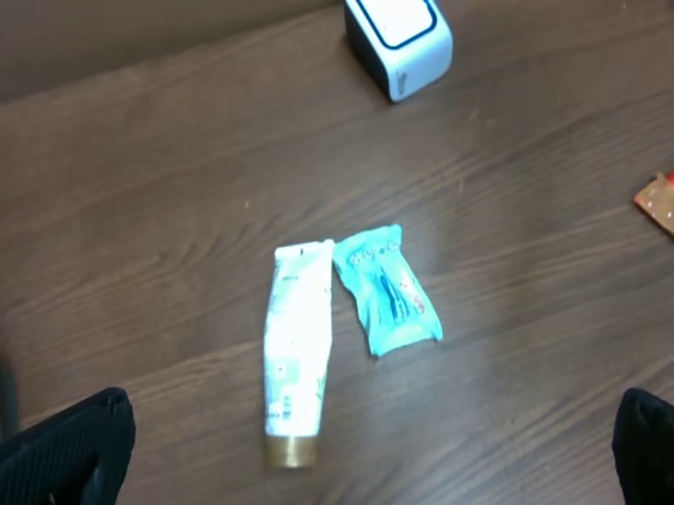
The camera's distance to the point at <278, 296> comes out to 46.5 cm.
The distance separating the point at <236, 222> and the point at <278, 296> is roughly 11.0 cm.
Along the camera's viewing axis, the point at <236, 222> is 52.0 cm out.
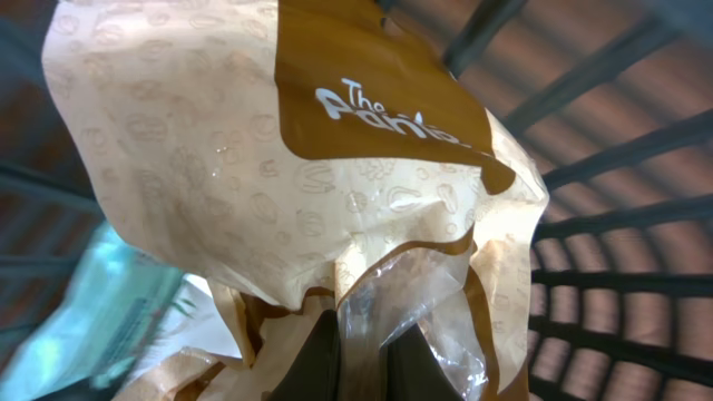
The camera's distance to the point at <70, 383> comes out to 19.8 cm.
The distance separating the point at <615, 283> and the point at <311, 381> is roughly 17.5 cm.
Along the camera's viewing axis, the point at <387, 384> is 6.1 cm out.
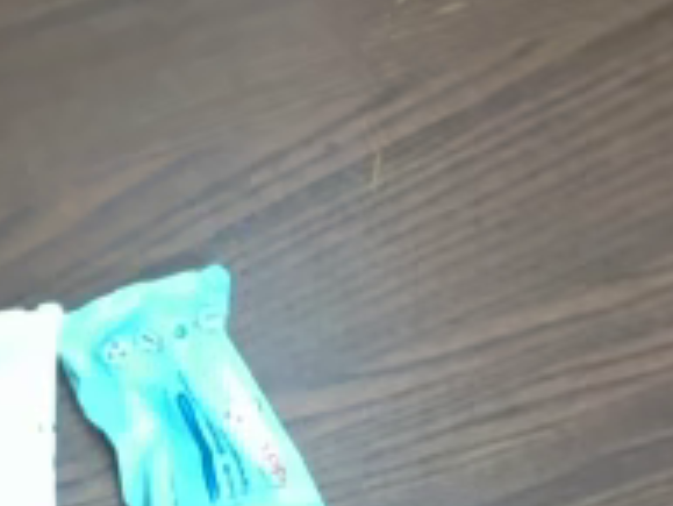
The camera's distance to the point at <50, 102> comes out to 52.4 cm.
The distance separating the point at <552, 493> and the point at <1, 483> is roughly 23.1 cm.
Along the camera's viewing axis, the point at <395, 36> is 56.2 cm out.
